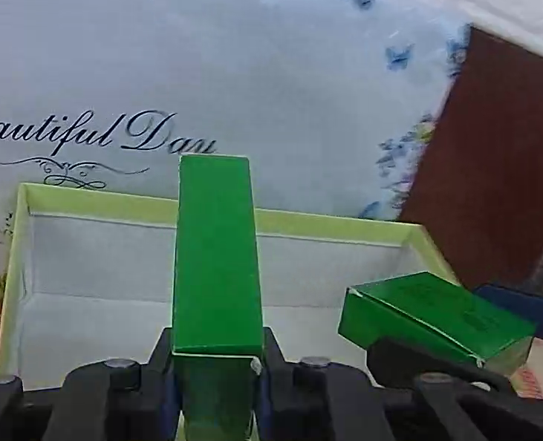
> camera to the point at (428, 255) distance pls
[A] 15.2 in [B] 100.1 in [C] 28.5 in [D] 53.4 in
[A] 15.2 in
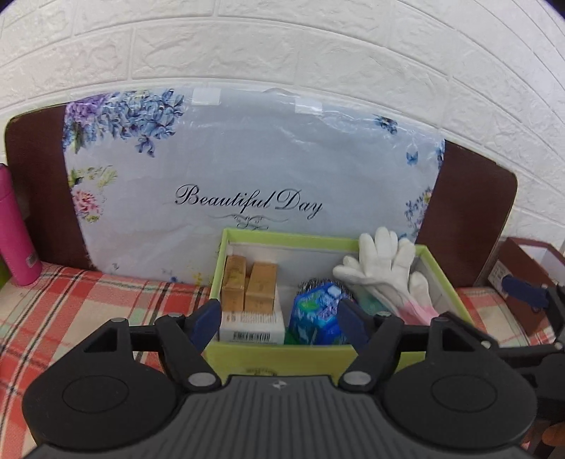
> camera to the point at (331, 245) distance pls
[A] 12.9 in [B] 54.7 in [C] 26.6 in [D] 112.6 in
[A] 12.9 in
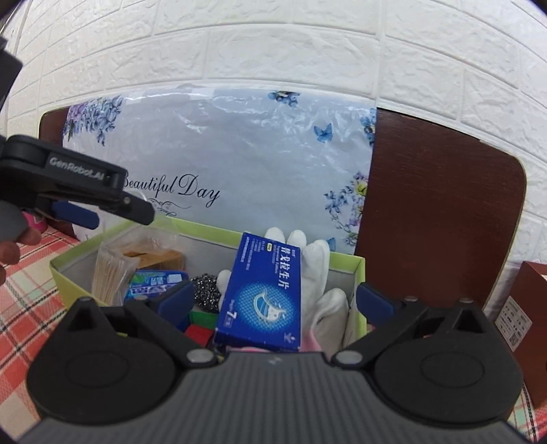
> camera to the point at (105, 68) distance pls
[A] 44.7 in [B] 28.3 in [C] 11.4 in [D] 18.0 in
[C] 11.4 in
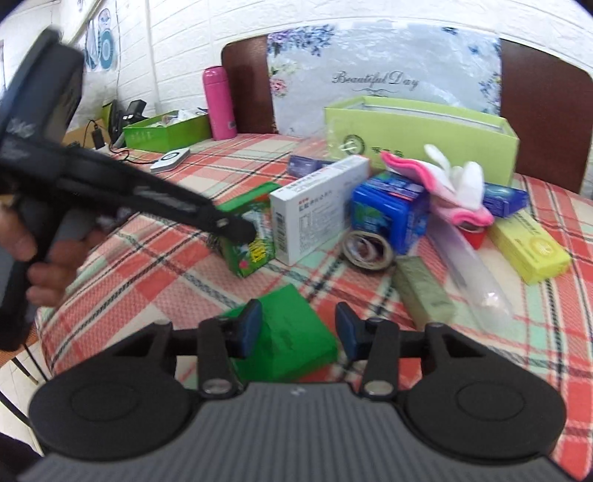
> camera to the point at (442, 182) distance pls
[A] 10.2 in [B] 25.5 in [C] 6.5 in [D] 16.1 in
[A] 10.2 in
